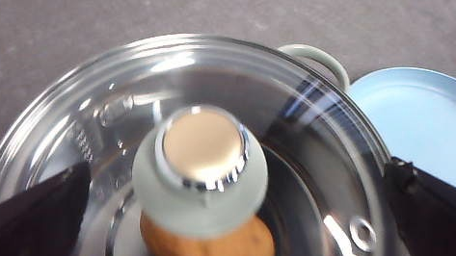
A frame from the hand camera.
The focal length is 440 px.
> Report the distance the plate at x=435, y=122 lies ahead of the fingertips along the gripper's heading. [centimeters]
Approximately 30.8cm
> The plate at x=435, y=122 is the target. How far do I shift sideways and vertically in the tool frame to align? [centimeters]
Right: 20.8cm and down: 12.9cm
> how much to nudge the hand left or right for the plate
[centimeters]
Right: 20.8cm
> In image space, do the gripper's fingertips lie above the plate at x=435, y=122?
No
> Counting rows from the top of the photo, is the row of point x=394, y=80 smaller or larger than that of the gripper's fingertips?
Smaller
